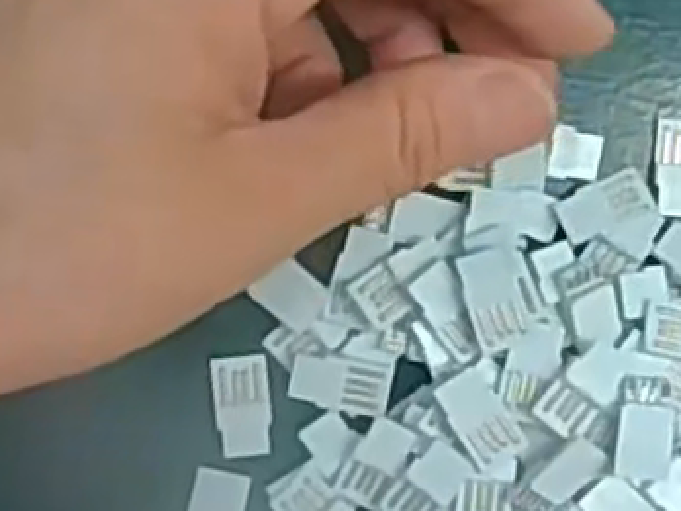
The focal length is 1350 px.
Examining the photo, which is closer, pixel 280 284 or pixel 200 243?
pixel 200 243

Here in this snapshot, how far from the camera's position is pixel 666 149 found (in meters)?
0.282

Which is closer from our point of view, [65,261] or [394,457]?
[65,261]

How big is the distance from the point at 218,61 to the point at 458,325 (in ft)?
0.306

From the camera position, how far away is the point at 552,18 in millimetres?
232

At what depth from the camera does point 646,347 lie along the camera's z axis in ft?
0.901

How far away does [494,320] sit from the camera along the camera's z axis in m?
0.270

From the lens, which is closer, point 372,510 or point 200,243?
point 200,243

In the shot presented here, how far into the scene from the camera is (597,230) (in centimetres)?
28.0

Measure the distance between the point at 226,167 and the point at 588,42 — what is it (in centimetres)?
7.3

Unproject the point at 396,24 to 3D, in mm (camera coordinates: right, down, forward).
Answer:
(10, -43, 252)

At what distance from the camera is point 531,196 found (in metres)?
0.278

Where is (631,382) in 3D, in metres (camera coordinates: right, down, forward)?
(0.059, 0.026, 0.271)

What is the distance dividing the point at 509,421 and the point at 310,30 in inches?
3.43

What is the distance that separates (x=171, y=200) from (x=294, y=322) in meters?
0.081

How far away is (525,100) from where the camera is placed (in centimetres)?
23.3

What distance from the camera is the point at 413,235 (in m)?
0.277

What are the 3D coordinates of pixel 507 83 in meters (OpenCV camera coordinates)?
(0.029, -0.029, 0.232)

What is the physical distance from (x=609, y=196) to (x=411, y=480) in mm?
72

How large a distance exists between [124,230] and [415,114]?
0.174 ft

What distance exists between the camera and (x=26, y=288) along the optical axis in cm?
20.3
